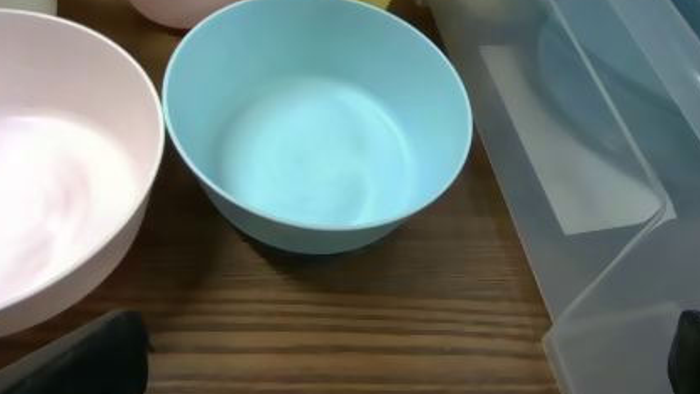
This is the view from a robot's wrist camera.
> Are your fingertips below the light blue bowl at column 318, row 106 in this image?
yes
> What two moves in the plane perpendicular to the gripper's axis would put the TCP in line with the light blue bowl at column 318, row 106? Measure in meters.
left: 0.04 m and down: 0.03 m
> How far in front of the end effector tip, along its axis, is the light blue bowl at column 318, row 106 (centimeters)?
18 cm
